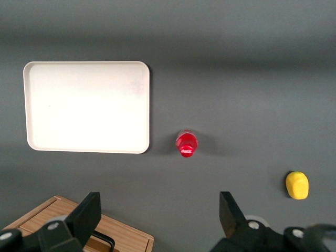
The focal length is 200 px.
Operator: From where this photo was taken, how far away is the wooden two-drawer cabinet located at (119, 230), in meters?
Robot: 0.593 m
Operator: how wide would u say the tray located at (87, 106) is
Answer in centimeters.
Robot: 26.7 cm
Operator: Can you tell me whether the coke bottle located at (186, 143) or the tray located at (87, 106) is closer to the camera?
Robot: The coke bottle
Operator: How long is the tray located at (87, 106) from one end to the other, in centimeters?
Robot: 37.9 cm
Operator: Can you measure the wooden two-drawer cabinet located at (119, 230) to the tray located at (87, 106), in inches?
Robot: 14.9 in
